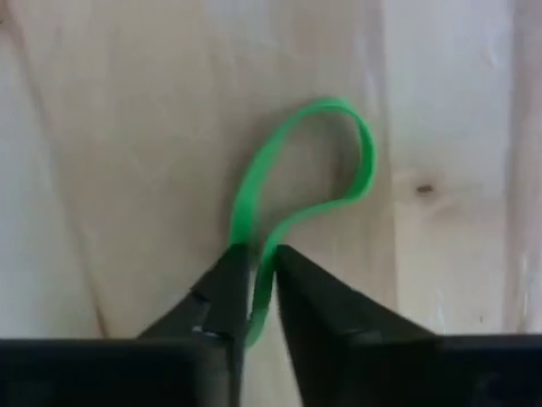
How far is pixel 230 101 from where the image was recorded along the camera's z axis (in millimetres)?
88

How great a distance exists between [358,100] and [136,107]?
5.5 centimetres

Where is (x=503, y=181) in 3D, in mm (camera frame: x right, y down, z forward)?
(63, -6, 106)

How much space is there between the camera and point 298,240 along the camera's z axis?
0.10 meters

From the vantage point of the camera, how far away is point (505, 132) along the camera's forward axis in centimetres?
10.1

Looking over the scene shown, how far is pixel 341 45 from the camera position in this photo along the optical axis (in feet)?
0.29

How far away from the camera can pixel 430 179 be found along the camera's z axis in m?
0.10

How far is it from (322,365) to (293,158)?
4.8cm

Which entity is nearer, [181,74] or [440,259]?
[181,74]

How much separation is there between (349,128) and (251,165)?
2.6 cm

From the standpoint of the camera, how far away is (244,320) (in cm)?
7.1

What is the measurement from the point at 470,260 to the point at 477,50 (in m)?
0.06

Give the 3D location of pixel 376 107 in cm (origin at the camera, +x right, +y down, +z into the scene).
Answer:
(2.6, -2.4, 9.5)

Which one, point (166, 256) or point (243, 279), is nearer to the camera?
point (243, 279)

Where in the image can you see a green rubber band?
(309, 170)

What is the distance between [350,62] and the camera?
0.09 m

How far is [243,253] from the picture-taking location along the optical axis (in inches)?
3.83
